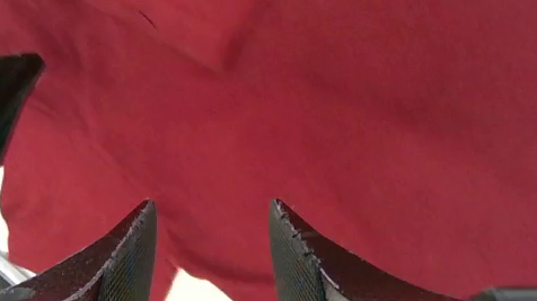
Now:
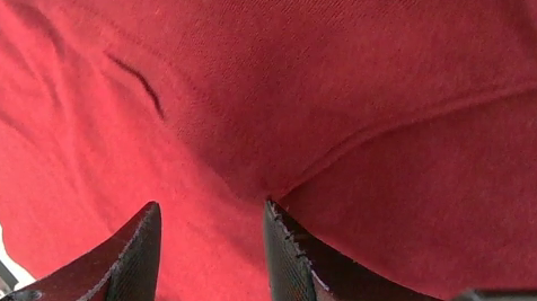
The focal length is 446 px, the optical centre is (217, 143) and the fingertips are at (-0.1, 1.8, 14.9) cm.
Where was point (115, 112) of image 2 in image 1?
[133, 57]
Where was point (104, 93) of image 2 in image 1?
[124, 41]
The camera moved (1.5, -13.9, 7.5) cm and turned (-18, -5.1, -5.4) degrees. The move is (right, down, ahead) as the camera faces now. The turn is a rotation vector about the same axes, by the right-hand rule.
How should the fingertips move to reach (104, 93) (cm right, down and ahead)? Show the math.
Match in image 1: (124, 41)
Lens distortion: small
Without the rotation = (124, 41) rotated by (18, 5.1, 5.4) degrees = (174, -129)
Shift in y = -129 - 93 = -222 px
Pixels from centre = -129 - 143 = -272 px
Depth = (focal length · move down - pixels from centre · move ahead) / shift = (446 · (-13.9) - (-272) · 7.5) / (-222) = (-6199.4 - (-2040)) / (-222) = -4159.4 / (-222) = 18.7 cm
Right of the camera = (x - centre x) · depth / focal length = (104 - 217) · 18.7 / 446 = -4.7 cm
Down from the camera = (y - centre y) · depth / focal length = (93 - 143) · 18.7 / 446 = -2.1 cm
Offset = (right, down, depth) - fingertips = (-4.7, -2.1, 18.7) - (-0.1, 1.8, 14.9) = (-4.6, -3.9, 3.8) cm
Would closing now pinch that exact spot? no
